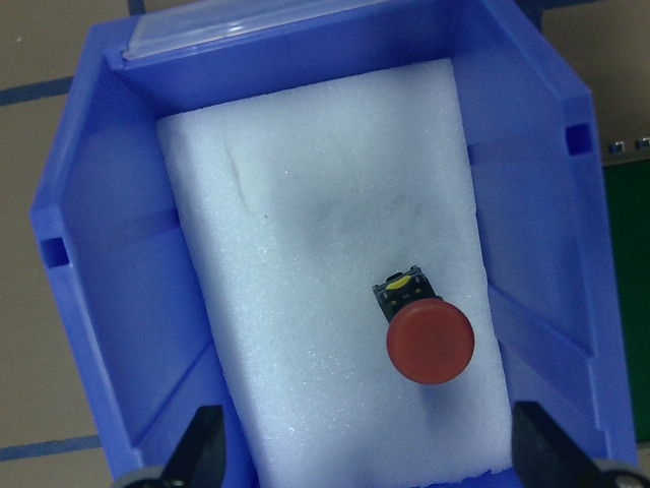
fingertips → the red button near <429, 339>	55mm.
